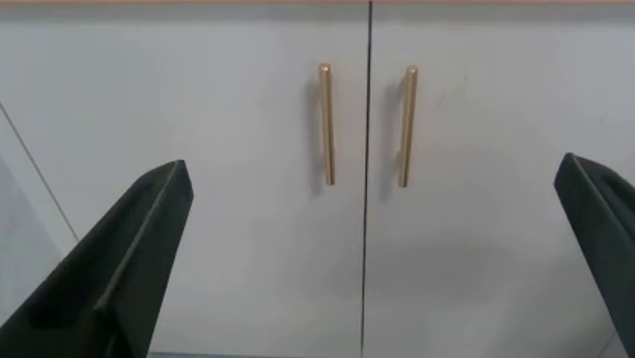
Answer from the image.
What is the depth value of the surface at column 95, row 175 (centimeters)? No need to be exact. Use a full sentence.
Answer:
The camera is separated from the surface at column 95, row 175 by 63 cm.
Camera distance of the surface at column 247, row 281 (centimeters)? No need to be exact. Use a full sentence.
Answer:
Measured from the camera, the surface at column 247, row 281 is 76 cm away.
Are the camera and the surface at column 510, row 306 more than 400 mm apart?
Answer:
Yes
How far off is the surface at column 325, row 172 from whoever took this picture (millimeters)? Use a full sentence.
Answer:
The distance from the camera to the surface at column 325, row 172 is 550 mm.
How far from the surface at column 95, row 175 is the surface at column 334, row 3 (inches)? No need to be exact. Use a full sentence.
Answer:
distance from the surface at column 334, row 3 to the surface at column 95, row 175 is roughly 15 in
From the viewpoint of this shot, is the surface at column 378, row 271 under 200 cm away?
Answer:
Yes
